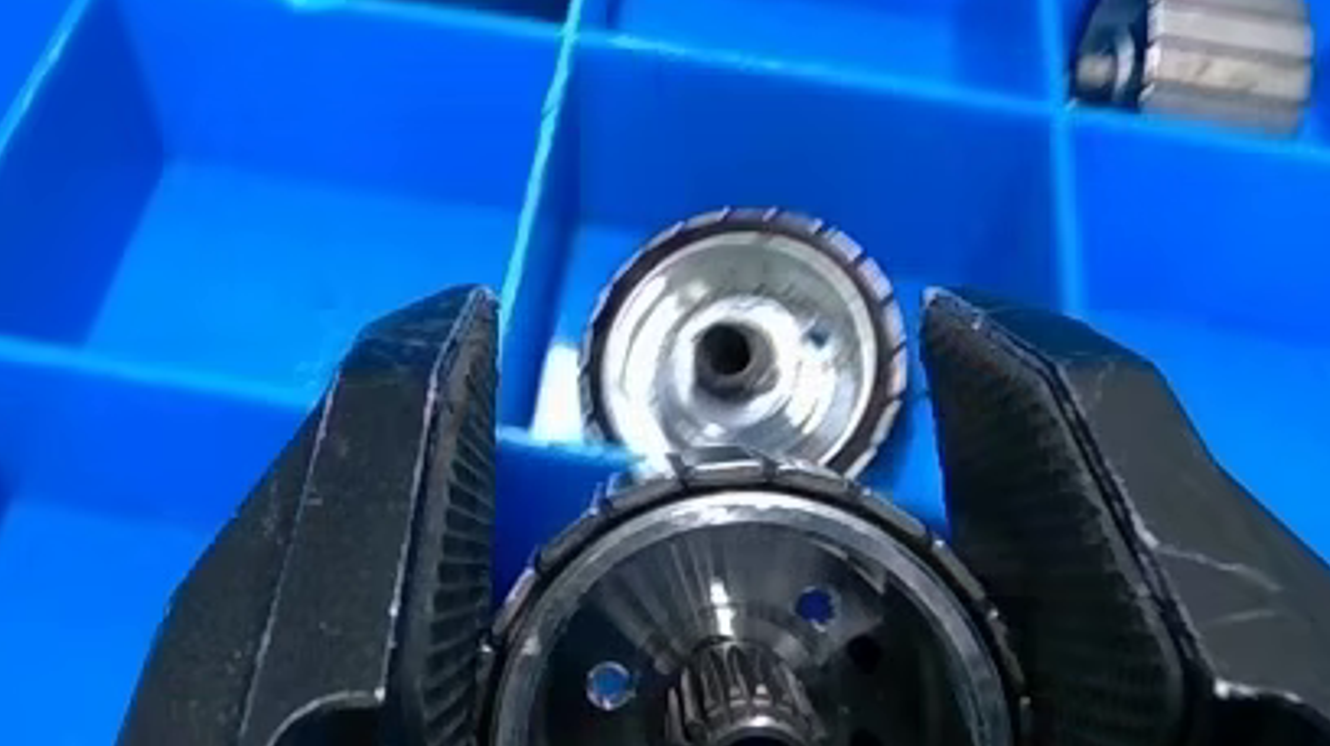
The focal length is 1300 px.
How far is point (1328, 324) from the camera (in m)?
0.16
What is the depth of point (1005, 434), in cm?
8.0
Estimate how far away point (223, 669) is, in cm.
5.9
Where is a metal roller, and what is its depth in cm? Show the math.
Position in the image: (1184, 40)
Opposite edges: (1081, 23), (1313, 60)
Size in the image = sqrt((1313 - 1081)^2 + (60 - 23)^2) = 235 px
Physical size: about 2.9 cm
Distance from the camera = focal length * physical size / size in the image = 1300 * 2.9 / 235 = 16.0 cm
